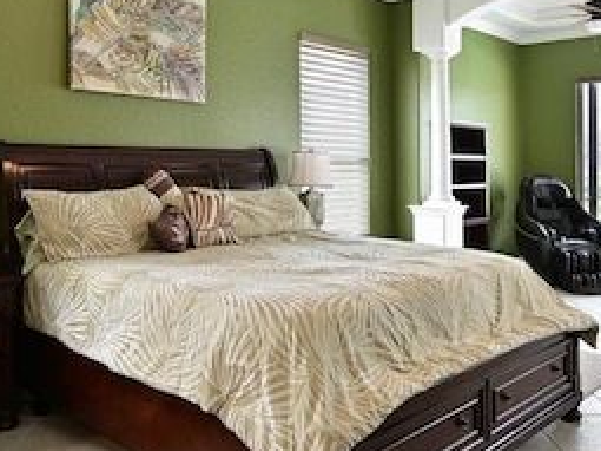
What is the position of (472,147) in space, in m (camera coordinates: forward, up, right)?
(7.27, 0.92, 1.96)

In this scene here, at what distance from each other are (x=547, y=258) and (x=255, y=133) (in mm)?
3614

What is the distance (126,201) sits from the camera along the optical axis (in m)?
3.70

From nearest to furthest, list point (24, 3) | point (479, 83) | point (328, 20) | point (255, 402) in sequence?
1. point (255, 402)
2. point (24, 3)
3. point (328, 20)
4. point (479, 83)

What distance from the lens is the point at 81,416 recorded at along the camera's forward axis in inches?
128

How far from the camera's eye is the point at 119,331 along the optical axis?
2.81 meters

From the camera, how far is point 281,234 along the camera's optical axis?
4.28 m

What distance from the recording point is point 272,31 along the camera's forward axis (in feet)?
16.5

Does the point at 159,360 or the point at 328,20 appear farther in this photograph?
the point at 328,20

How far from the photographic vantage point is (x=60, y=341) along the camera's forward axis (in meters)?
3.22

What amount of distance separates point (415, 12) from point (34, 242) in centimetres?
407

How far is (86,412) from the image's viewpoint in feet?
10.5

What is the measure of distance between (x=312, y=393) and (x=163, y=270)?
1115 millimetres

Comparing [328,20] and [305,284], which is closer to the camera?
[305,284]

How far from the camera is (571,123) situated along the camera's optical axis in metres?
7.74

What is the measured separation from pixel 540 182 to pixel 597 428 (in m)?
4.33

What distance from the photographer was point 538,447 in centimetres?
321

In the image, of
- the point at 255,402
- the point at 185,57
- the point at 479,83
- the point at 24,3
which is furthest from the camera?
the point at 479,83

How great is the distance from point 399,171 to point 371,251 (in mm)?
2873

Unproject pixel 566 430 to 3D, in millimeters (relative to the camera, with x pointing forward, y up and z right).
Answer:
(3394, -989, 1329)

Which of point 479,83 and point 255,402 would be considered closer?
point 255,402

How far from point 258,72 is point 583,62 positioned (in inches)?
182

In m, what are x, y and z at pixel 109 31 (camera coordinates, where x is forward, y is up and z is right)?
(3.97, 1.23, -1.20)
